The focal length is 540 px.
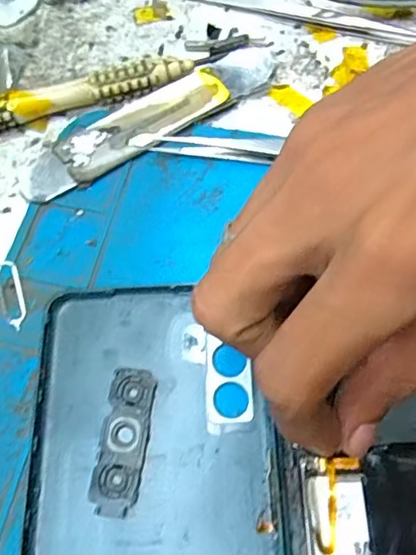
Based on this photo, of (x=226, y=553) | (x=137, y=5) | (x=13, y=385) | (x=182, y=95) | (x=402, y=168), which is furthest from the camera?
(x=137, y=5)

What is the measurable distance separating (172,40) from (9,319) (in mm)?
143

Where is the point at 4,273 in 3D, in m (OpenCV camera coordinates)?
(-0.074, -0.002, 0.198)

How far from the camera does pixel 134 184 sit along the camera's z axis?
21.1 cm

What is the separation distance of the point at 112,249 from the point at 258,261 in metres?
0.090

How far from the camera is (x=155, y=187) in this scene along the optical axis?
8.29 inches

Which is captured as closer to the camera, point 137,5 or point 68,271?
point 68,271

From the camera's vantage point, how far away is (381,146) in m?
0.110

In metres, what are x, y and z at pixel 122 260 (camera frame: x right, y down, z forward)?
(-0.031, -0.007, 0.197)

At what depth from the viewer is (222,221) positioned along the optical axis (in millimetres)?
203

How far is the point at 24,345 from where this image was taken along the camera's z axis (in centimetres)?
19.0

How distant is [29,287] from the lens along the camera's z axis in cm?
19.7

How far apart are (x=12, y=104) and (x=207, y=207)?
90 millimetres

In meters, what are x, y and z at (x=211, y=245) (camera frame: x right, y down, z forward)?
(0.001, -0.012, 0.199)

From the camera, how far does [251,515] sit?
16.4cm

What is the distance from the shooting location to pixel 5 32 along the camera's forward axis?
24.9cm

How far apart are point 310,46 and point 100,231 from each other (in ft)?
0.412

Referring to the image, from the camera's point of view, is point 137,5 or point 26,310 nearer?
point 26,310

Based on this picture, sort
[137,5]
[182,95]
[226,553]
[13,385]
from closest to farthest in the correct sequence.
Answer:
[226,553] < [13,385] < [182,95] < [137,5]

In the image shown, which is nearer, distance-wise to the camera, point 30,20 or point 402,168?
point 402,168

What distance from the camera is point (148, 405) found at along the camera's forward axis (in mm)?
175

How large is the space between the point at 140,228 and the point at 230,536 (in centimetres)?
10.8

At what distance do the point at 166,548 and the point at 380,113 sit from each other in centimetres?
13.4
